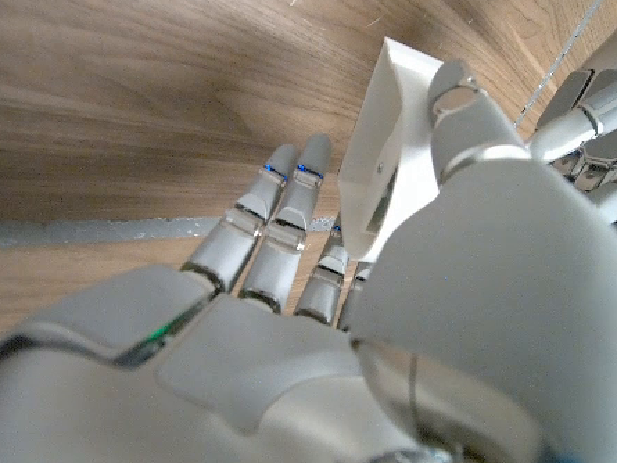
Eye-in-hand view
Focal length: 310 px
Input: More than 4 inches between the camera and pixel (345, 22)?
Output: Yes.
Input: Say the depth of pixel (89, 20).
Output: 6.6 inches.
Input: What's the distance from my viewpoint to pixel (215, 53)?
Output: 8.0 inches.
Input: Find the distance between pixel (311, 155) and the camera.
Output: 6.0 inches.
